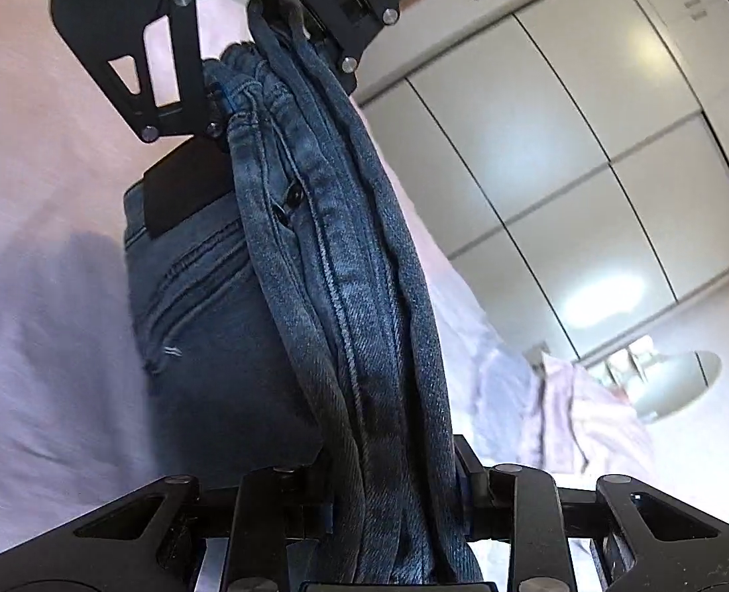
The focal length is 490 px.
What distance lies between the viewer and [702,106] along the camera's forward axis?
2.04m

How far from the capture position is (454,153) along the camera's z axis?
93.32 inches

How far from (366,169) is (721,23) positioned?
296.0 cm

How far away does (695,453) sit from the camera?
1.39m

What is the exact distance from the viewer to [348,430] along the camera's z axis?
11.3 centimetres

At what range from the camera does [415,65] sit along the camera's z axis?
2281 mm

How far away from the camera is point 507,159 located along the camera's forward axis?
233.4cm

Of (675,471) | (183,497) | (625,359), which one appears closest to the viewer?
(183,497)

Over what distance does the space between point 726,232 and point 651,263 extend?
52.6 cm

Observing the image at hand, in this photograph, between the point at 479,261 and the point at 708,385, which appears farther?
the point at 479,261

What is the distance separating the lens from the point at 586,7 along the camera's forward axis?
2041 mm

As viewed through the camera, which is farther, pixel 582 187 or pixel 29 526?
pixel 582 187

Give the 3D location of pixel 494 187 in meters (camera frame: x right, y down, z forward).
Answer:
(0.639, -0.548, 2.374)

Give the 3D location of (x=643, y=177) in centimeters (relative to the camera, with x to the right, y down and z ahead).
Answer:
(143.4, -64.3, 222.8)

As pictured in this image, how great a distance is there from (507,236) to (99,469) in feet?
7.87

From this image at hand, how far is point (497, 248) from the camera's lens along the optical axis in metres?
2.44

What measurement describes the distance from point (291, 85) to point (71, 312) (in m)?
0.18

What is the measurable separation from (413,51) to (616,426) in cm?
196.0

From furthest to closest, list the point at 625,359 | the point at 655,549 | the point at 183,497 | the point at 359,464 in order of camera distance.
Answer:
the point at 625,359 → the point at 359,464 → the point at 183,497 → the point at 655,549

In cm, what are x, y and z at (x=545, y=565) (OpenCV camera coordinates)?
(2.6, 4.0, 6.1)

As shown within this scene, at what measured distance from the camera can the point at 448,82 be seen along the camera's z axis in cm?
228.6

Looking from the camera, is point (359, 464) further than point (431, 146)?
No

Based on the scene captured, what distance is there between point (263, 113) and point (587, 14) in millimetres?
2637
